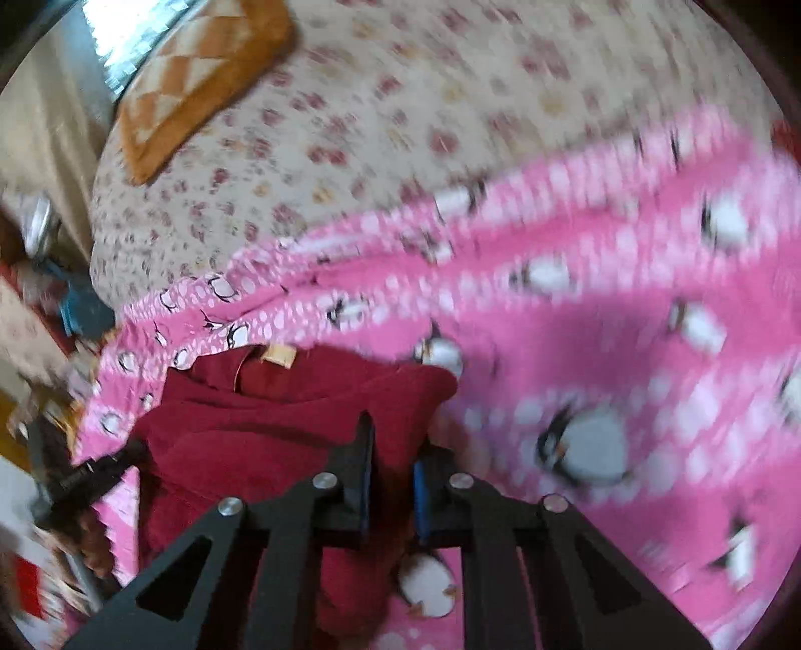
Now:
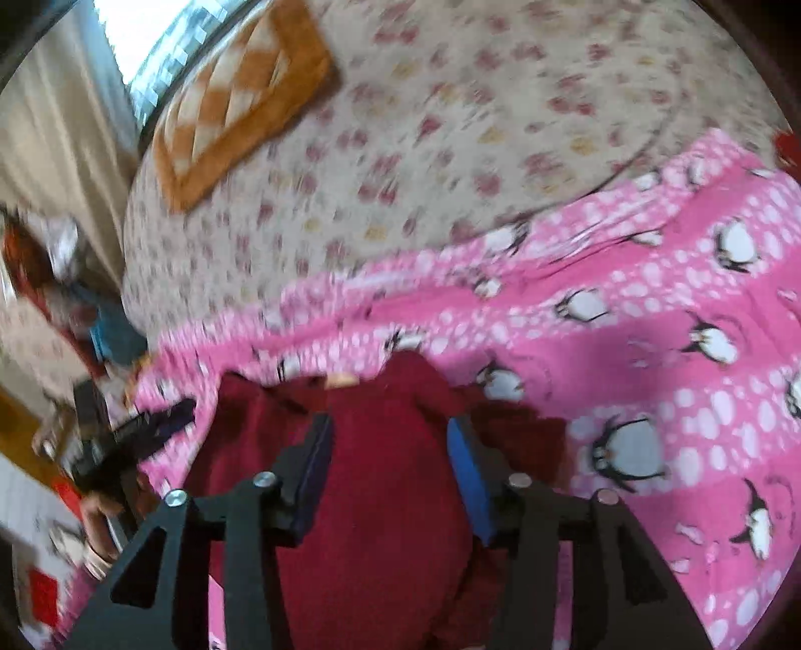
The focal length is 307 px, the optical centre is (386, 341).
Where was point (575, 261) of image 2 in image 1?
[538, 227]
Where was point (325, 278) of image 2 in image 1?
[271, 244]
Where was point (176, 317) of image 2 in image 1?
[138, 289]
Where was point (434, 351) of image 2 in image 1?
[375, 321]
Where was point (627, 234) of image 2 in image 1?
[599, 200]
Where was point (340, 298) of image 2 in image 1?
[285, 264]
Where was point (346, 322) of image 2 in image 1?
[291, 290]
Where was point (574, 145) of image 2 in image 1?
[545, 106]
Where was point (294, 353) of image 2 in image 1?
[242, 322]
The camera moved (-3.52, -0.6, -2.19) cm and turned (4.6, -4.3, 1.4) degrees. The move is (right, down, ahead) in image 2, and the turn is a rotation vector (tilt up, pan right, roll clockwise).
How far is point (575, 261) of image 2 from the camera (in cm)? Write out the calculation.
Match in image 1: (538, 227)
Lens distortion: too large to triangulate
Estimated depth ≈ 24.9 cm
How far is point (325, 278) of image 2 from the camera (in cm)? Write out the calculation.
Match in image 1: (271, 244)
Lens distortion: too large to triangulate
Estimated depth ≈ 37.4 cm
